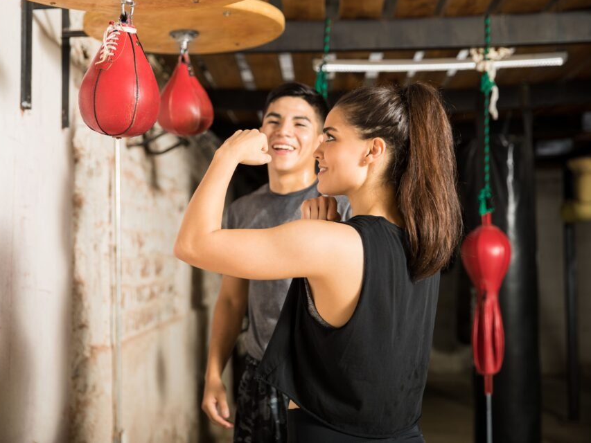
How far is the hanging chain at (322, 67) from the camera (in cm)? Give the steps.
Endpoints: (327, 17), (323, 97)
True size ≈ 34.3 cm
Size in pixels = √((327 - 323)² + (97 - 17)²) = 80 px
Focal length ≈ 650 px
Depth = focal length · true size / size in pixels = 650 · 34.3 / 80 = 278.7 cm
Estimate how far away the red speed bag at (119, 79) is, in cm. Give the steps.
Endpoints: (119, 22), (119, 138)
True size ≈ 25.6 cm
Size in pixels = 138 - 22 = 116 px
Depth = focal length · true size / size in pixels = 650 · 25.6 / 116 = 143.4 cm
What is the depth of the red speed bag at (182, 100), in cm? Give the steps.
Endpoints: (185, 53), (185, 137)
True size ≈ 27.5 cm
Size in pixels = 137 - 53 = 84 px
Depth = focal length · true size / size in pixels = 650 · 27.5 / 84 = 212.8 cm
